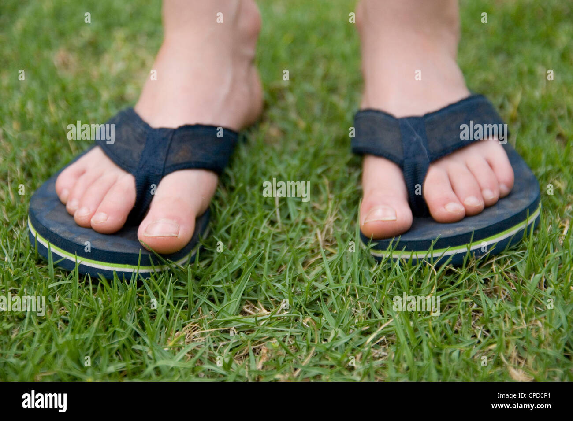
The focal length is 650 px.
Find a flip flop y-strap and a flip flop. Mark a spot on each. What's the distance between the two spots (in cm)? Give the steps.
Flip flop y-strap: pixel (426, 138), depth ≈ 31.7 cm
Flip flop: pixel (148, 175), depth ≈ 30.9 cm
Difference across the image ≈ 13.4 cm
Depth difference = 31.7 − 30.9 = 0.8 cm
Distance = √(difference across the image² + depth difference²) = √(13.4² + 0.8²) = 13.4 cm
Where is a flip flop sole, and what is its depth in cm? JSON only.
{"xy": [97, 245], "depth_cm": 28.7}
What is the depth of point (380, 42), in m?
0.339
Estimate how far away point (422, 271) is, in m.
0.289
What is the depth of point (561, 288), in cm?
27.9
